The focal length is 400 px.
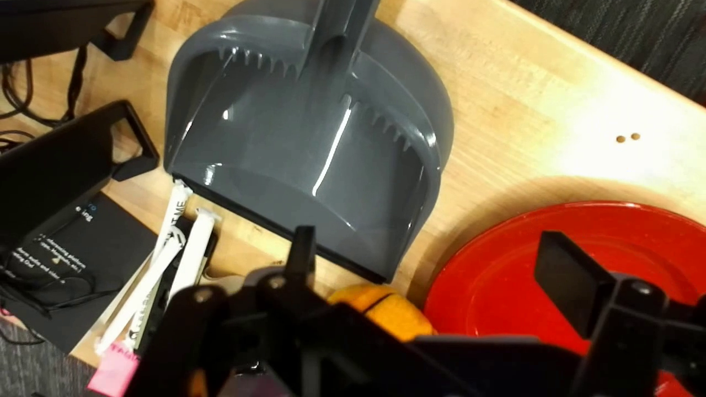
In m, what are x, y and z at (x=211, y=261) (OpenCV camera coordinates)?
(-0.148, 0.066, 0.422)

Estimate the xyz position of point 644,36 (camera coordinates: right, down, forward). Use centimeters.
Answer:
(78.9, -44.2, 109.9)

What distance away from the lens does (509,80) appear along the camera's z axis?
0.296 m

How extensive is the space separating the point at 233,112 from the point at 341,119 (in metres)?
0.093

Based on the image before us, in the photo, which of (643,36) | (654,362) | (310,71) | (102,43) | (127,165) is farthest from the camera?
(643,36)

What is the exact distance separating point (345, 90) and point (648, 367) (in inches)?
8.04

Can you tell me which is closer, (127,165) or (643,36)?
(127,165)

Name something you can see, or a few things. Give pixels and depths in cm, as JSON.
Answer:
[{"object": "grey dustpan", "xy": [286, 149], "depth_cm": 34.5}, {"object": "pink note", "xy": [114, 369], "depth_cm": 52.4}]

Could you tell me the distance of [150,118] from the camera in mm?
369

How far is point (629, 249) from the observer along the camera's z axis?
0.321 meters

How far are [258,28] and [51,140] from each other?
0.583 ft

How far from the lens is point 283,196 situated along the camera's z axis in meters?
0.367

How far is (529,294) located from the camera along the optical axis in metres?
0.361

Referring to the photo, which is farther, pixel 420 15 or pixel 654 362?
pixel 420 15

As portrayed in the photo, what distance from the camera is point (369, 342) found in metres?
0.085

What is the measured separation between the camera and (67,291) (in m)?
0.435

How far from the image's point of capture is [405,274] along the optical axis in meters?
0.382
